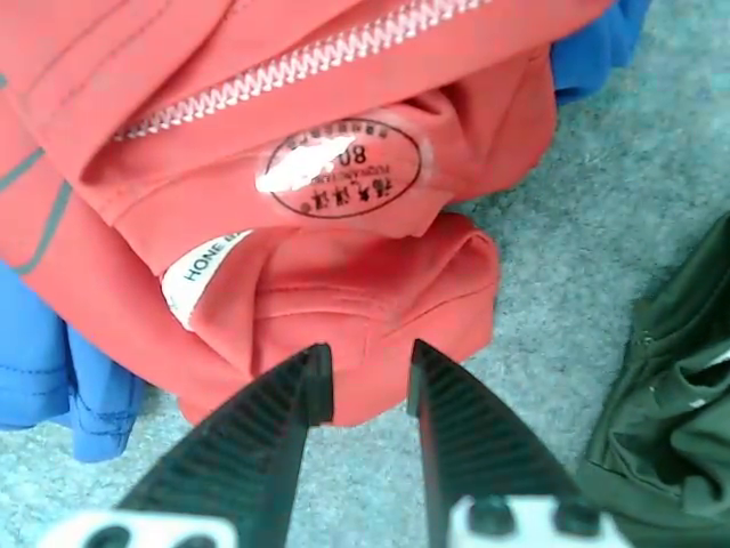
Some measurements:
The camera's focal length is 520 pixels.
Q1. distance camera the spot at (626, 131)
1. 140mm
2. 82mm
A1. 1. 140mm

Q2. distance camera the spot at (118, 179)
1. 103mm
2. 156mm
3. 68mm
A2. 1. 103mm

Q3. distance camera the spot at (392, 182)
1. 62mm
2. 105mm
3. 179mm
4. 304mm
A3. 2. 105mm

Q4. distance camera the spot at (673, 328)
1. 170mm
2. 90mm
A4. 1. 170mm

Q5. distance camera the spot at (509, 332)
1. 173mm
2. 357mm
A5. 1. 173mm

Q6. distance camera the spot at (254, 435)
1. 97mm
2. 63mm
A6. 1. 97mm

